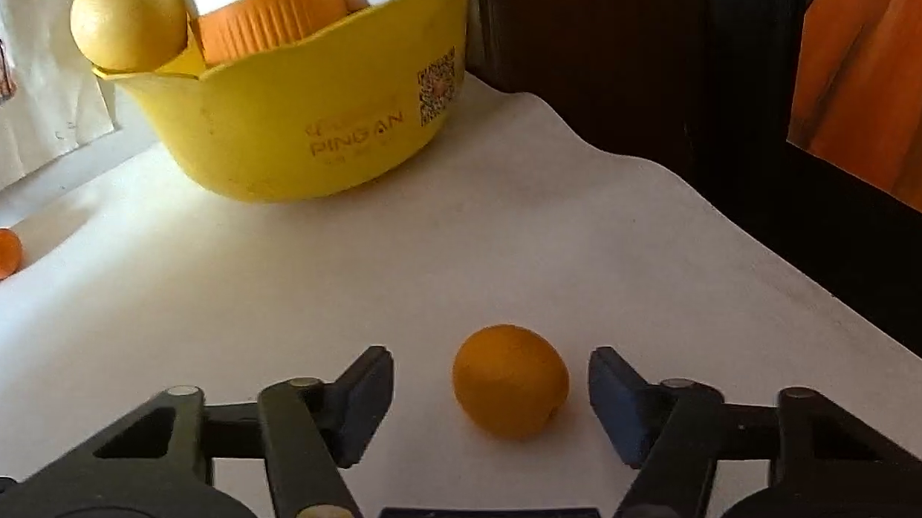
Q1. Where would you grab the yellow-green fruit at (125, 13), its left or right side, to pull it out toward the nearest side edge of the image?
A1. left

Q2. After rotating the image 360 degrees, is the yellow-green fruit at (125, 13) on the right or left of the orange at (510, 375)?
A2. left

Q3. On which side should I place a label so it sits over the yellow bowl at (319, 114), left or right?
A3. left

